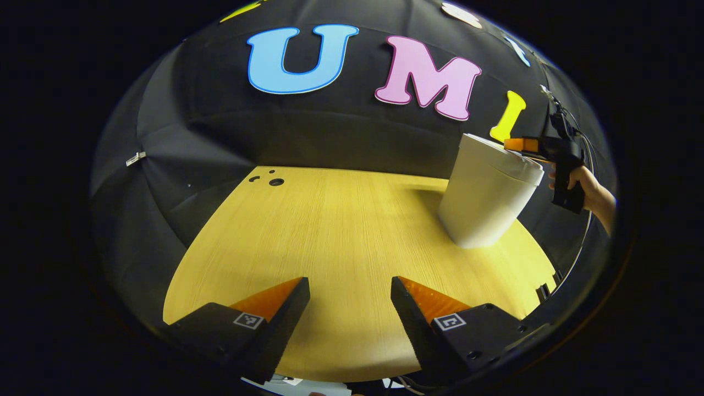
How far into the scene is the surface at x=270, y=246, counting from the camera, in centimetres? Approximately 34.4 centimetres
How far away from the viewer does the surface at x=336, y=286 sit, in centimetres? Approximately 28.8 centimetres
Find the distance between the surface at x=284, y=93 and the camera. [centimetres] Approximately 39.1 centimetres
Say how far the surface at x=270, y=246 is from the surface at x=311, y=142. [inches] Approximately 15.5 inches
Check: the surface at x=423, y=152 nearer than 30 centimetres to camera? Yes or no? No
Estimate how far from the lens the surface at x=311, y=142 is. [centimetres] Approximately 54.6 centimetres
